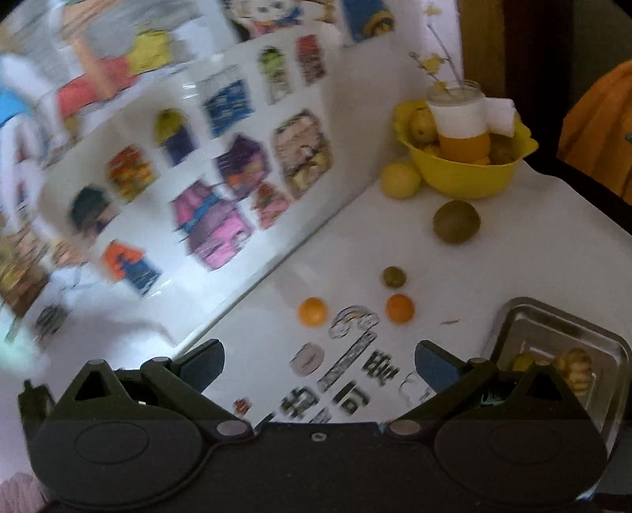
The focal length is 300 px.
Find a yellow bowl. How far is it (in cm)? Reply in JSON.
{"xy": [459, 180], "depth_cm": 35.5}
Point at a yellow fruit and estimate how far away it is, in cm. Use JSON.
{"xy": [400, 182], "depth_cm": 40.6}
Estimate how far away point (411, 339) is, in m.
0.318
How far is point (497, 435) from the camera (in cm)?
4.8
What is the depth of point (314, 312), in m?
0.343
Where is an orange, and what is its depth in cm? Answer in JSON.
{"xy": [400, 307], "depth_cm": 31.8}
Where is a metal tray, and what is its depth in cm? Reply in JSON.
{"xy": [527, 324], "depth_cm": 27.8}
